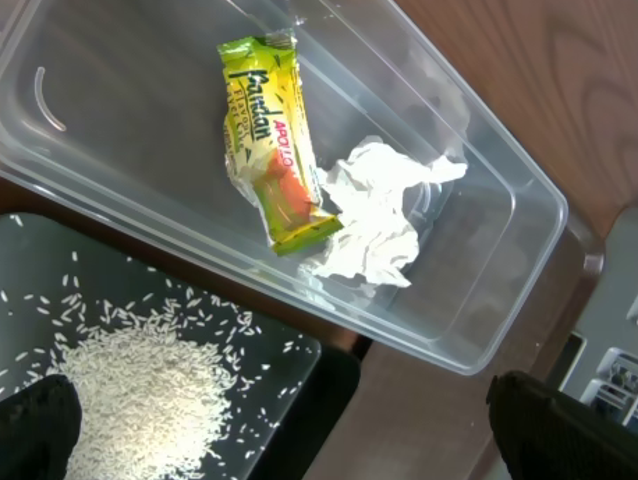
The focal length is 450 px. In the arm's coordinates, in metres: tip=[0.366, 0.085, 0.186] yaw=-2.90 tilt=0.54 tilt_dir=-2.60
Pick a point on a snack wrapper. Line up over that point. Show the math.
Snack wrapper: pixel (269, 159)
Where the gripper would land: (114, 210)
Gap right in the image ≈ 0.087 m
Gap up in the image ≈ 0.025 m
Image right, in the arm's axes = (cos(yaw), sin(yaw)) = (cos(-2.90), sin(-2.90)) = (-0.971, -0.239)
Image up, in the arm's axes = (-sin(yaw), cos(yaw)) = (0.239, -0.971)
Move = gap right × image right + gap up × image up = 0.087 × (-0.971, -0.239) + 0.025 × (0.239, -0.971) = (-0.079, -0.045) m
Target = tip + move = (0.366, 0.085) + (-0.079, -0.045) = (0.287, 0.040) m
Length of the move = √((-0.079)² + (-0.045)²) = 0.091 m
Lined up before the move (within 0.02 m)? 0.091 ≥ 0.02, so no
